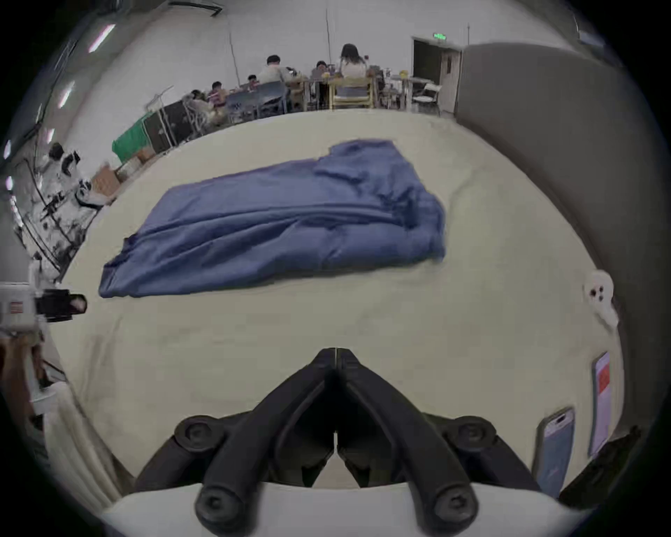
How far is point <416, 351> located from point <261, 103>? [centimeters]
I'd say 332.4 cm.

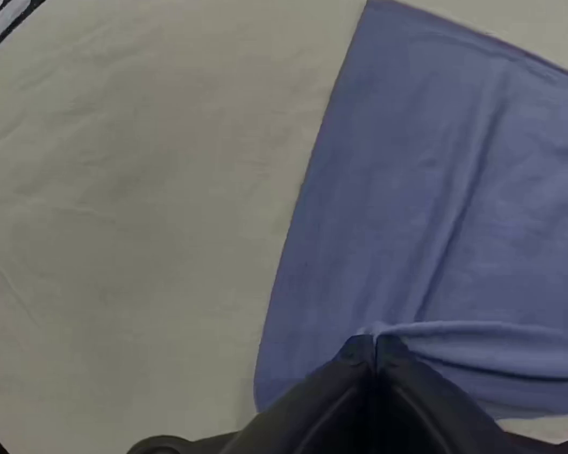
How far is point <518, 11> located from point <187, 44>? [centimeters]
I'd say 57.4 cm.

